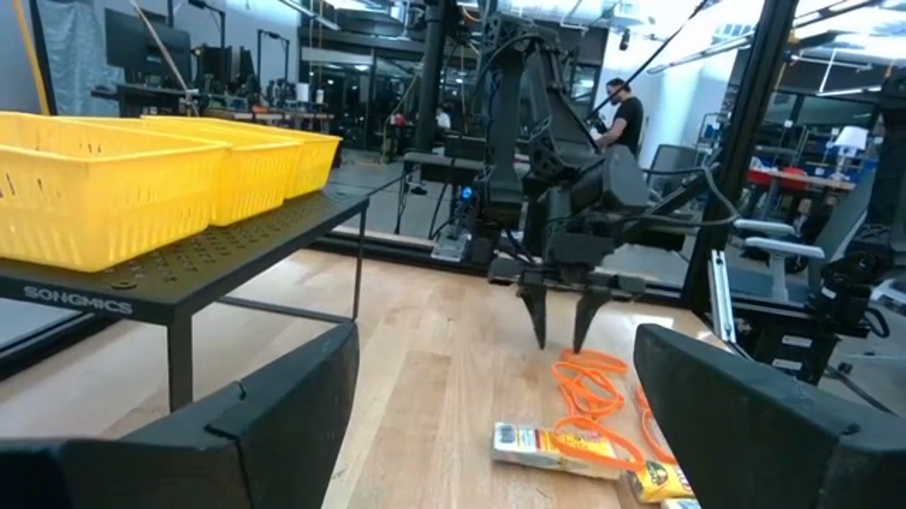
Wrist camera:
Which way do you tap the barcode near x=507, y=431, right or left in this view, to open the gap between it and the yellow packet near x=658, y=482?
left

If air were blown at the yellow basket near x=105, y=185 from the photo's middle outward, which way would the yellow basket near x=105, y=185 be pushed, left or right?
left

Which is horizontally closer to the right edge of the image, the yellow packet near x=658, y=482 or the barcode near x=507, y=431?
the yellow packet

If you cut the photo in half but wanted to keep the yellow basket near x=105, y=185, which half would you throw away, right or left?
right

